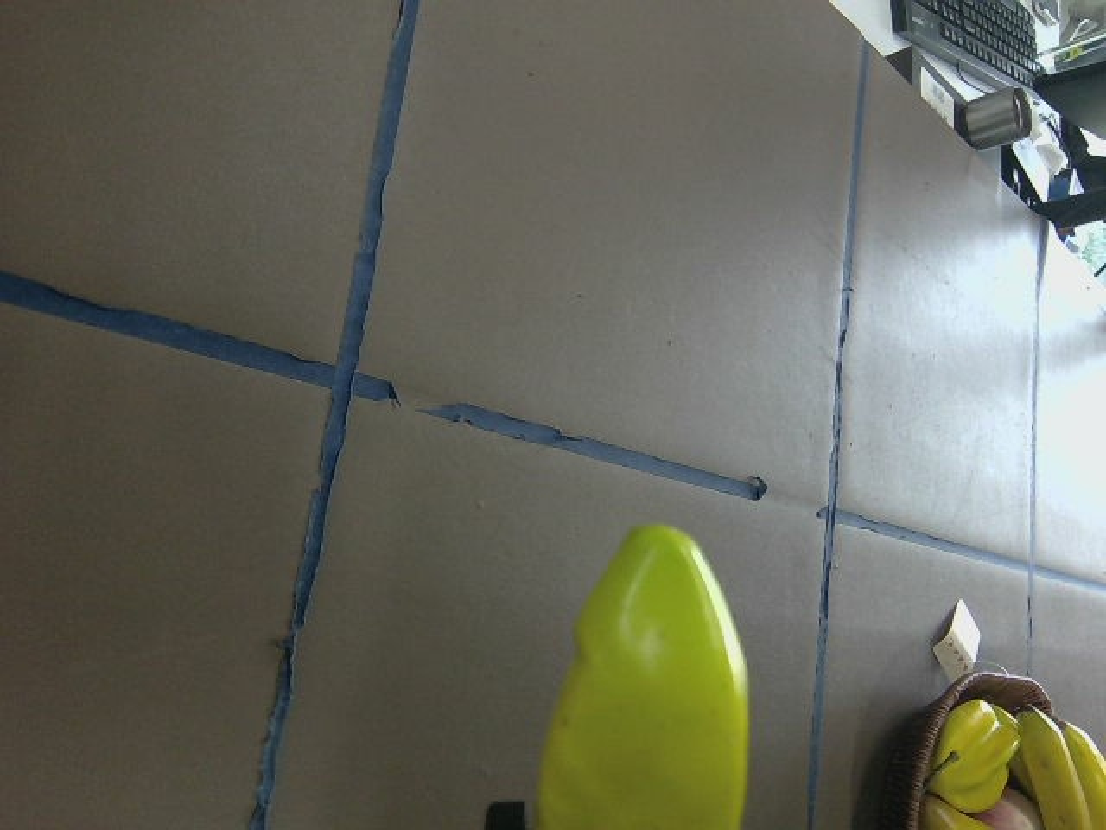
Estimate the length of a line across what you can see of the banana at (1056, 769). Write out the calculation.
Physical size ≈ 3.3 cm
Endpoints: (1030, 778), (1073, 764)
Size in pixels = √((1073 - 1030)² + (778 - 764)²) = 45 px
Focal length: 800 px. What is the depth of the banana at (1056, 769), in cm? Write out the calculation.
Depth = focal length × physical size / size in pixels = 800 × 3.3 / 45 = 58.7 cm
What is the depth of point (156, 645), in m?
0.29
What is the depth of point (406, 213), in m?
0.37
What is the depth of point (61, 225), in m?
0.28
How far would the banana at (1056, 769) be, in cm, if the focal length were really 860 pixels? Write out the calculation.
Depth = focal length × physical size / size in pixels = 860 × 3.3 / 45 = 63.1 cm
